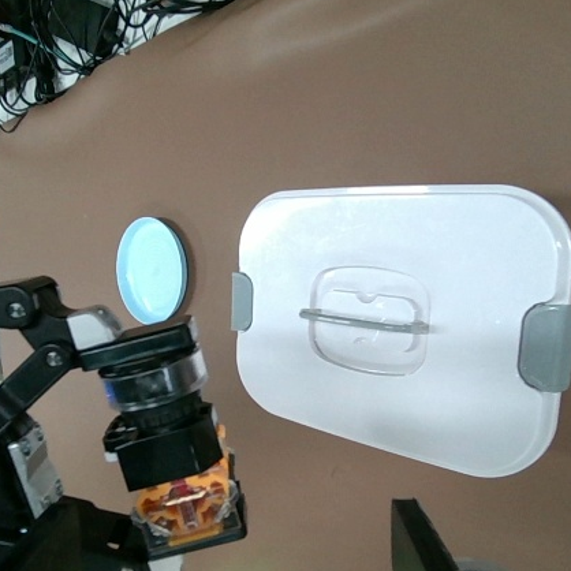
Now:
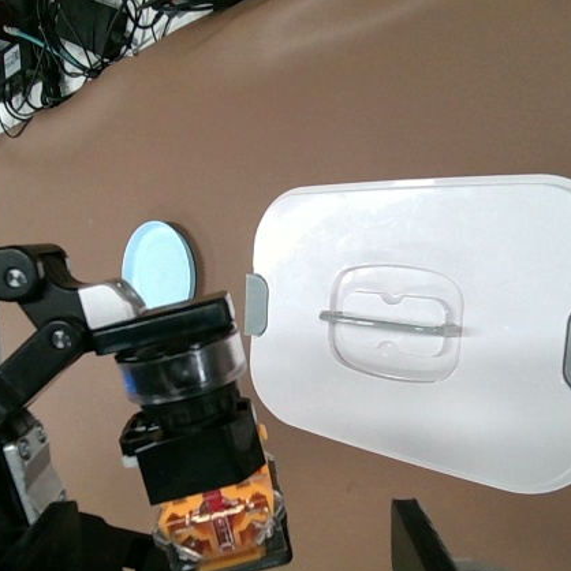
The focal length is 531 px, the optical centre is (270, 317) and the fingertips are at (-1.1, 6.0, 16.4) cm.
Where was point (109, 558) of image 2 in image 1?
[97, 535]
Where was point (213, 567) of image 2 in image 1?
[180, 541]
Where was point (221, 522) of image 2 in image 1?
[187, 505]
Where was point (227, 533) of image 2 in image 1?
[191, 514]
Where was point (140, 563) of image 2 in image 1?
[122, 539]
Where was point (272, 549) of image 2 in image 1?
[228, 527]
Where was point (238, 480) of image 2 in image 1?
[200, 471]
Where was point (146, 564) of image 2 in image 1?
[128, 540]
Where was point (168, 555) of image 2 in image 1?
[143, 532]
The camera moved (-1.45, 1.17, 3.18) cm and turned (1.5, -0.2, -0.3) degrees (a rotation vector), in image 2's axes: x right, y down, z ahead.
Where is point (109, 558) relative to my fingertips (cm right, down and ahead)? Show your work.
Match in image 1: (97, 535)
Lens distortion: small
Corrected for the turn = (97, 535) rotated by (-1.5, 0.2, 0.3) degrees = (96, 550)
Shift in x = 96 − 109 = -13 px
Pixels from centre = 96 − 270 = -174 px
Depth = (focal length × move right − pixels from centre × move ahead) / shift = (531 × (-1.45) − (-174) × 3.18) / (-13) = (-769.95 − (-553.32)) / (-13) = -216.63 / (-13) = 16.7 cm
Right of the camera = (x − centre x) × depth / focal length = (109 − 270) × 16.7 / 531 = -5.1 cm
Down from the camera = (y − centre y) × depth / focal length = (558 − 317) × 16.7 / 531 = 7.6 cm
Offset = (right, down, depth) − fingertips = (-5.1, 7.6, 16.7) − (-1.1, 6.0, 16.4) = (-4.0, 1.6, 0.3) cm
Between the fingers? maybe
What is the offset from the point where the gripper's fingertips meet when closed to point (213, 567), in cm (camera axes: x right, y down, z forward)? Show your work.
Match in image 1: (180, 541)
Lens distortion: small
Corrected for the turn = (180, 541) rotated by (-1.5, 0.2, 0.3) degrees = (180, 557)
Shift in x = 180 − 213 = -33 px
Pixels from centre = 180 − 270 = -90 px
Depth = (focal length × move right − pixels from centre × move ahead) / shift = (531 × (-1.45) − (-90) × 3.18) / (-33) = (-769.95 − (-286.2)) / (-33) = -483.75 / (-33) = 14.7 cm
Right of the camera = (x − centre x) × depth / focal length = (213 − 270) × 14.7 / 531 = -1.6 cm
Down from the camera = (y − centre y) × depth / focal length = (567 − 317) × 14.7 / 531 = 6.9 cm
Offset = (right, down, depth) − fingertips = (-1.6, 6.9, 14.7) − (-1.1, 6.0, 16.4) = (-0.5, 0.9, -1.7) cm
Between the fingers? yes
